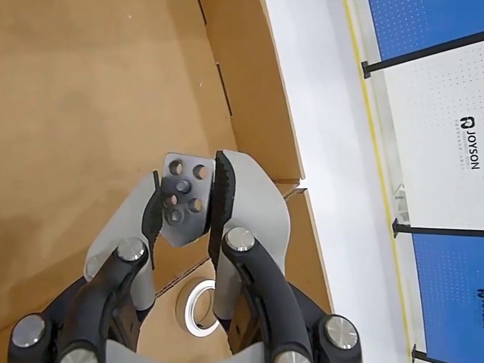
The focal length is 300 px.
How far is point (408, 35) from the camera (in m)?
2.150
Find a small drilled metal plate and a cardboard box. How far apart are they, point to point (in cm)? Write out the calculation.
Small drilled metal plate: at (185, 184), depth ≈ 12.1 cm
Cardboard box: at (34, 26), depth ≈ 19.4 cm
Difference in the image plane ≈ 14.4 cm
Depth difference = 19.4 − 12.1 = 7.3 cm
Distance = √(difference in the image plane² + depth difference²) = √(14.4² + 7.3²) = 16.1 cm
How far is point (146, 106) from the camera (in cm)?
24.8
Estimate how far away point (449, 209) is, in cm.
232.9
